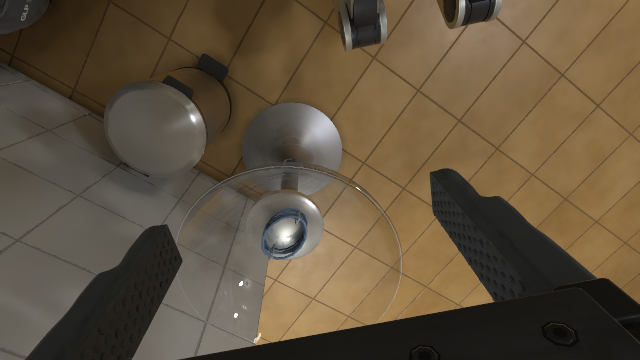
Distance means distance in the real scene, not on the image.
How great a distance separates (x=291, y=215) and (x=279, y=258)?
4.47 inches

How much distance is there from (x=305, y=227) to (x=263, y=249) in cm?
10.4

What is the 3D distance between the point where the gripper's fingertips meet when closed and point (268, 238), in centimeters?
67.5

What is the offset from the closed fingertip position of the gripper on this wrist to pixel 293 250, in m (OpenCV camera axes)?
(-0.051, 0.140, 0.637)

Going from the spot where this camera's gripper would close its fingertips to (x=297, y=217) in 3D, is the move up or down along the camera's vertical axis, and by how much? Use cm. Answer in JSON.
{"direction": "down", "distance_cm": 6.2}

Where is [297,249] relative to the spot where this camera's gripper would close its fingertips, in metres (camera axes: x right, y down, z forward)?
(-0.041, 0.136, 0.625)

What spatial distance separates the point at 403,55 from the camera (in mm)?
1187

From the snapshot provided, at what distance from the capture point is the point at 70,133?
1.050 meters

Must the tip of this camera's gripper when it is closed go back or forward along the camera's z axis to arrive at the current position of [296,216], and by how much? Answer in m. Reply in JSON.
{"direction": "forward", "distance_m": 0.590}

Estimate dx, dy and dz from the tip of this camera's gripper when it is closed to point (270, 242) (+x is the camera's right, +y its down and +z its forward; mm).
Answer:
(-105, 127, 660)

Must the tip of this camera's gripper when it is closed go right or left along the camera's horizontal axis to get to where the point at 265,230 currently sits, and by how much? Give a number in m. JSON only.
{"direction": "left", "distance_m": 0.107}

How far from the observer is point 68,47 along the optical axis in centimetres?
113.5

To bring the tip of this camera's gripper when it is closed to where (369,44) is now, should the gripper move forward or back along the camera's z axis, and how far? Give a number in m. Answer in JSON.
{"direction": "forward", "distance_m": 0.622}

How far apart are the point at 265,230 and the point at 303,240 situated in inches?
3.34

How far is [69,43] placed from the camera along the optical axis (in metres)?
1.131

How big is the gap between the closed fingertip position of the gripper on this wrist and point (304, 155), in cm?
107.6

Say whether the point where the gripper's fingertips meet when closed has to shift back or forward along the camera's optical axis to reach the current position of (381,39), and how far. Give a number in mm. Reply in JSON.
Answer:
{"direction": "forward", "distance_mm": 608}

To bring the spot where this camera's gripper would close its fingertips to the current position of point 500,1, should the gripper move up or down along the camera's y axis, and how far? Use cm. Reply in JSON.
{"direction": "up", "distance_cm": 38.1}

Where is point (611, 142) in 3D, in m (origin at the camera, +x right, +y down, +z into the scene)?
(1.102, -0.142, 1.341)

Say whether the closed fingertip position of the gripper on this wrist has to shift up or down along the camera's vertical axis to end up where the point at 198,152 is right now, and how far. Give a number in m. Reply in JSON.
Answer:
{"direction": "up", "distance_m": 0.087}
